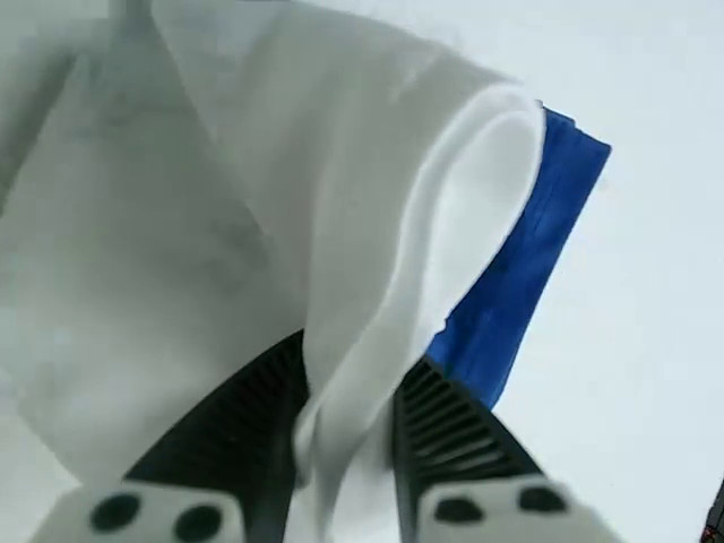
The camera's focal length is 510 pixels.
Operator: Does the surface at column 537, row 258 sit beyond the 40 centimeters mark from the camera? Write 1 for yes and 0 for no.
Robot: 0
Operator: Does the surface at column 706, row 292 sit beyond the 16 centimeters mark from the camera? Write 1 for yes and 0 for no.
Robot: 1
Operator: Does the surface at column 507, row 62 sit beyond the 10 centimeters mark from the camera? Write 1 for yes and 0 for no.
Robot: 1
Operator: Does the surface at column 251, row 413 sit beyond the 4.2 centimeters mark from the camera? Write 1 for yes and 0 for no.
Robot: 1
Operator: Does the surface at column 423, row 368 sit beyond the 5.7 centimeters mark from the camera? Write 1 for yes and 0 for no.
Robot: 1
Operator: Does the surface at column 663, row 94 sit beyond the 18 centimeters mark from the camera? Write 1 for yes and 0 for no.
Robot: 1
